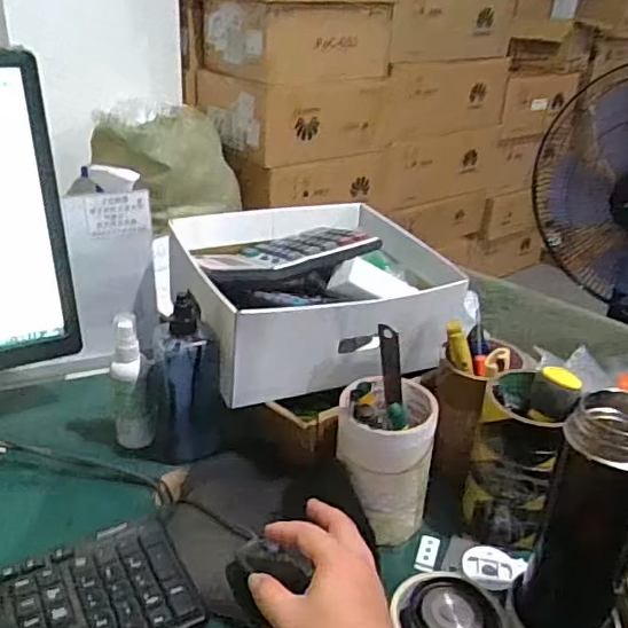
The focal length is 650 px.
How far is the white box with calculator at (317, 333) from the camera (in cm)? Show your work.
Edges: (171, 289), (468, 289)
True size ≈ 34.0 cm
Size in pixels = 468 - 171 = 297 px
Depth = focal length · true size / size in pixels = 650 · 34.0 / 297 = 74.4 cm
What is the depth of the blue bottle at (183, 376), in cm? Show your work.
Edges: (185, 291), (188, 462)
True size ≈ 17.0 cm
Size in pixels = √((188 - 185)² + (462 - 291)²) = 171 px
Depth = focal length · true size / size in pixels = 650 · 17.0 / 171 = 64.6 cm
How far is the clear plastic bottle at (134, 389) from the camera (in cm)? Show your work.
Edges: (125, 312), (134, 450)
True size ≈ 14.0 cm
Size in pixels = √((134 - 125)² + (450 - 312)²) = 138 px
Depth = focal length · true size / size in pixels = 650 · 14.0 / 138 = 65.9 cm
